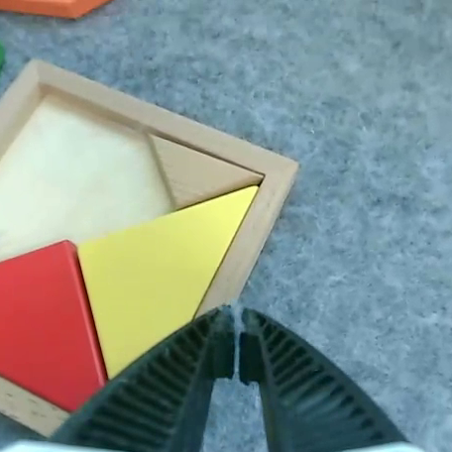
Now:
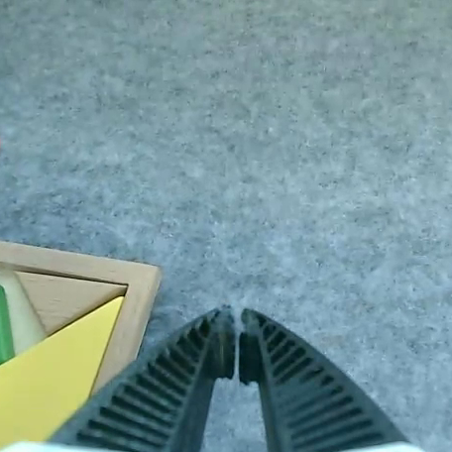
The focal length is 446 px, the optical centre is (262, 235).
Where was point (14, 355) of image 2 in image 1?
[141, 221]
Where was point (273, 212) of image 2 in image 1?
[431, 130]
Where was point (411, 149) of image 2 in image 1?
out of view
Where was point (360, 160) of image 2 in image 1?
out of view
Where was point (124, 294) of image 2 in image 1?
[259, 185]
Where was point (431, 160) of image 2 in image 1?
out of view
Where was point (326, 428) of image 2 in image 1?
on the gripper
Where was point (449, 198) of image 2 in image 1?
out of view
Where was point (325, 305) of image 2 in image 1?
out of view
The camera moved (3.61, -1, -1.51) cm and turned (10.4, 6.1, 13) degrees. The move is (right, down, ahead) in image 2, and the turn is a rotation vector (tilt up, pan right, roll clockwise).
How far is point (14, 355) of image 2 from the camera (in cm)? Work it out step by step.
Match in image 1: (141, 221)
Lens distortion: small
With the camera's turn undone = (141, 221) rotated by (-10.4, -6.1, -13) degrees = (95, 338)
Shift in x = 95 − 14 = 81 px
Pixels from centre = 95 − 262 = -167 px
Depth = (focal length × move right − pixels from centre × move ahead) ÷ shift = (446 × 3.61 − (-167) × (-1.51)) ÷ 81 = (1610.06 − 252.17) ÷ 81 = 1357.89 ÷ 81 = 16.8 cm
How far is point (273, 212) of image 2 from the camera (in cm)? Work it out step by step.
Match in image 1: (431, 130)
Lens distortion: small
With the camera's turn undone = (431, 130) rotated by (-10.4, -6.1, -13) degrees = (357, 186)
Shift in x = 357 − 273 = 84 px
Pixels from centre = 357 − 262 = 95 px
Depth = (focal length × move right − pixels from centre × move ahead) ÷ shift = (446 × 3.61 − 95 × (-1.51)) ÷ 84 = (1610.06 − (-143.45)) ÷ 84 = 1753.51 ÷ 84 = 20.9 cm
